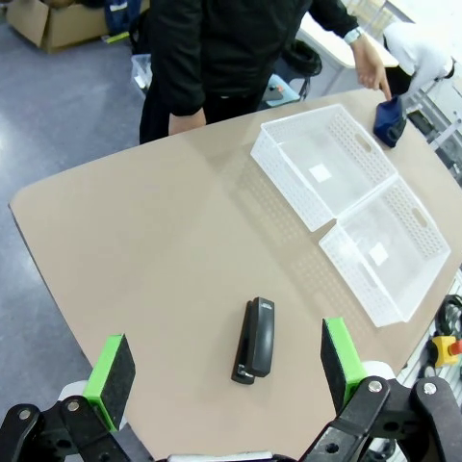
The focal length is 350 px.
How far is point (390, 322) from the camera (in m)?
0.526
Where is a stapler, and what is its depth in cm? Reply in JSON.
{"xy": [255, 339], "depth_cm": 43.5}
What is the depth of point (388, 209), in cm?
71.7
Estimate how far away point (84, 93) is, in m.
1.813
